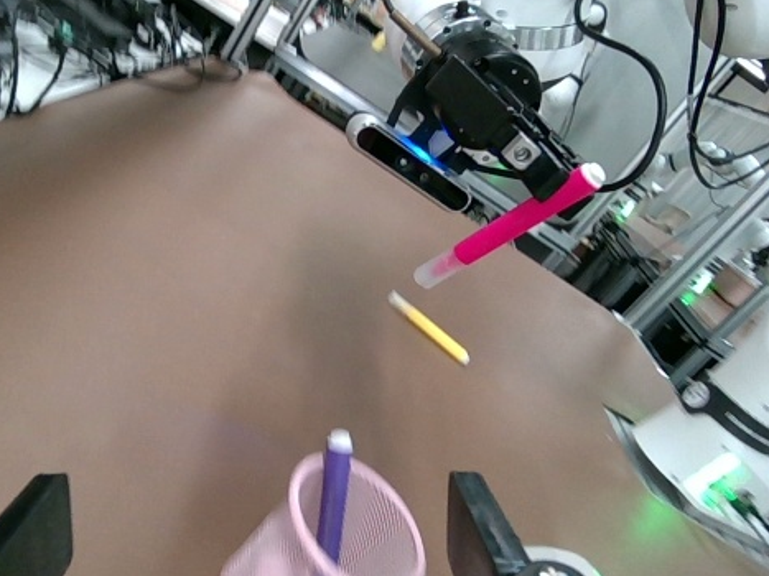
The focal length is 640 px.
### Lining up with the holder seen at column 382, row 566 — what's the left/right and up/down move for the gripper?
right by 53 millimetres, down by 125 millimetres

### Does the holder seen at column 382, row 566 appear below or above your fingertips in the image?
below

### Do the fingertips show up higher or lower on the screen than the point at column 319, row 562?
higher

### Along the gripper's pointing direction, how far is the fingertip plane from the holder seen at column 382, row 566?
164 millimetres

